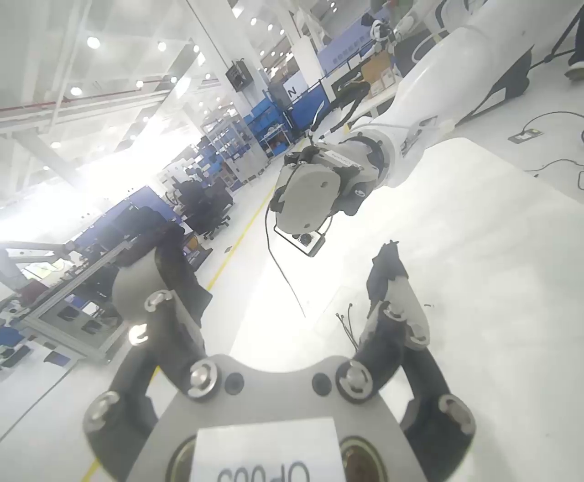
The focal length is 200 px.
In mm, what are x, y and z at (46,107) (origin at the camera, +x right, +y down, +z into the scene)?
(-4584, -2584, 3978)

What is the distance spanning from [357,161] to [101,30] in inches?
239.65

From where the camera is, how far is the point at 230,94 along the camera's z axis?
4.763 metres

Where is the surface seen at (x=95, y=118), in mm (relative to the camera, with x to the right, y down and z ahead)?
(-4260, -2771, 4672)

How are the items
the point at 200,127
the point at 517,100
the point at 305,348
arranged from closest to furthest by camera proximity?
the point at 305,348 → the point at 517,100 → the point at 200,127

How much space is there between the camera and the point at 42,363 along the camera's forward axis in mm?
3544

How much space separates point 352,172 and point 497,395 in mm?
258

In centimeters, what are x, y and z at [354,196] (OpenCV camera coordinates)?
(6.4, -3.8, 17.7)

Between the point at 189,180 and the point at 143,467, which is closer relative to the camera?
the point at 143,467

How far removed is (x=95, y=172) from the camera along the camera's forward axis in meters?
4.760

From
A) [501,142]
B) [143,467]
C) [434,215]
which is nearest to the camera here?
[143,467]

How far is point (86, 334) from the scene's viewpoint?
232.7 centimetres

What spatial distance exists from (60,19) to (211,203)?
354.5 cm

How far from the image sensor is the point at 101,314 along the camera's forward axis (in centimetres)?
256.2

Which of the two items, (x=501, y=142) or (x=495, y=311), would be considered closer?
(x=495, y=311)

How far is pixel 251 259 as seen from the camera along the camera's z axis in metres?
2.268

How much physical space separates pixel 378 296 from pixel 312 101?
566.7cm

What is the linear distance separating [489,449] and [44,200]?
22.365 ft

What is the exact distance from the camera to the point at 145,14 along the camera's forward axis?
3956 mm

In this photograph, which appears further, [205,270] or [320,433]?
[205,270]

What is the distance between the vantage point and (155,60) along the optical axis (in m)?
4.852

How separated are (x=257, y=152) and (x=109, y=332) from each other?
439.5 centimetres

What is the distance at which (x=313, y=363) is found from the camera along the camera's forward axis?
0.332m
